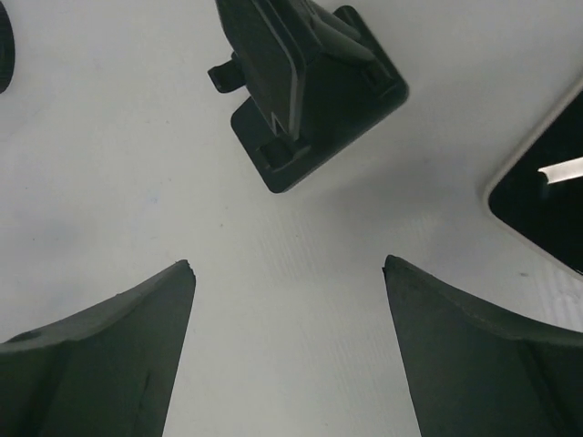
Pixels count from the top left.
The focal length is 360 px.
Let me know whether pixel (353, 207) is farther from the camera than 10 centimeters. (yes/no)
Yes
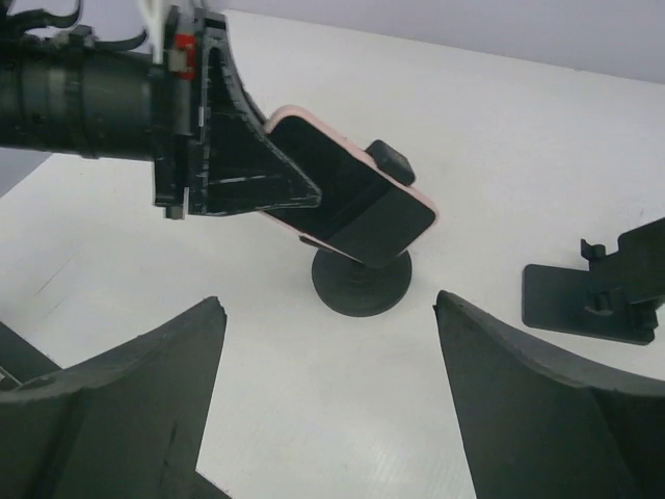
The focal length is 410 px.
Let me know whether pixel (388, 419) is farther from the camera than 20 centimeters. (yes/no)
Yes
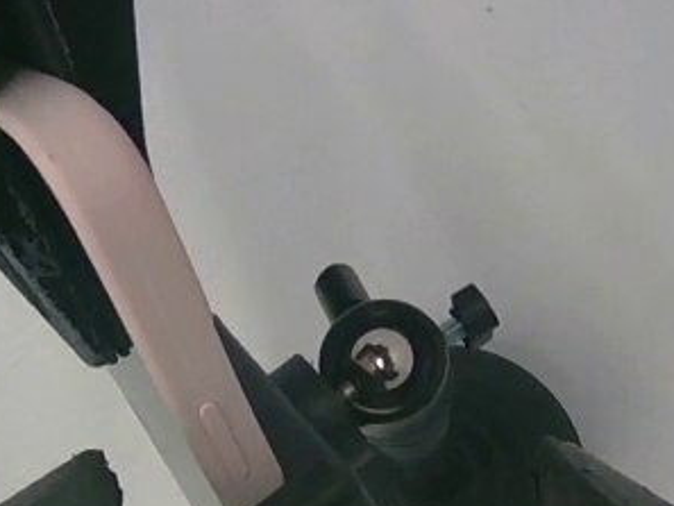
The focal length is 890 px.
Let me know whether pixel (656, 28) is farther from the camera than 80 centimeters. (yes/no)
No
